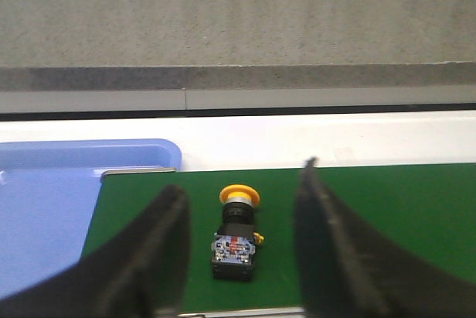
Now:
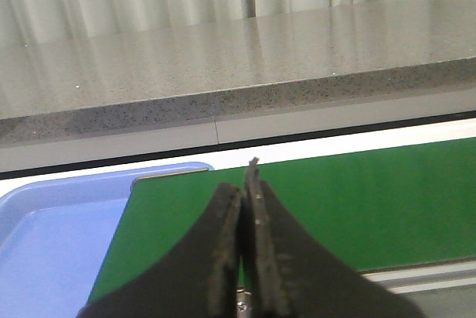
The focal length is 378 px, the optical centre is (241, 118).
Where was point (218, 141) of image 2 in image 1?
[185, 108]
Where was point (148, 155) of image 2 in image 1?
[116, 113]
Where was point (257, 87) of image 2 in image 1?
[231, 67]
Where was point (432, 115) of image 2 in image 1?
[388, 105]
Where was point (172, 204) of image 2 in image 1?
[141, 209]
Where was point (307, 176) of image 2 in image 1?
[265, 191]
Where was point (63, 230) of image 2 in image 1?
[35, 197]
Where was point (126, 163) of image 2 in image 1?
[93, 118]
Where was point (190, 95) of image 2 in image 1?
[162, 67]
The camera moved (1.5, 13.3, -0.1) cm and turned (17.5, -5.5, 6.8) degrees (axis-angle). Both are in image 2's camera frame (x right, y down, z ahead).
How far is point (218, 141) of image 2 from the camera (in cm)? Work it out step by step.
Match in image 1: (185, 108)
Lens distortion: small
Without the rotation = (185, 108) rotated by (-17.5, 5.5, -6.8) degrees = (227, 230)
Parallax in y = 230 − 141 = 89 px
Pixels from centre = 230 − 118 = 112 px
Depth = (focal length × move down − pixels from centre × move ahead) / parallax = (378 × 13.3 − 112 × (-0.1)) / 89 = (5027.4 − (-11.2)) / 89 = 5038.6 / 89 = 56.6 cm
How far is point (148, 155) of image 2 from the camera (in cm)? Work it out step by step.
Match in image 1: (116, 113)
Lens distortion: small
Without the rotation = (116, 113) rotated by (-17.5, 5.5, -6.8) degrees = (158, 243)
Parallax in y = 243 − 155 = 88 px
Pixels from centre = 243 − 118 = 125 px
Depth = (focal length × move down − pixels from centre × move ahead) / parallax = (378 × 13.3 − 125 × (-0.1)) / 88 = (5027.4 − (-12.5)) / 88 = 5039.9 / 88 = 57.3 cm
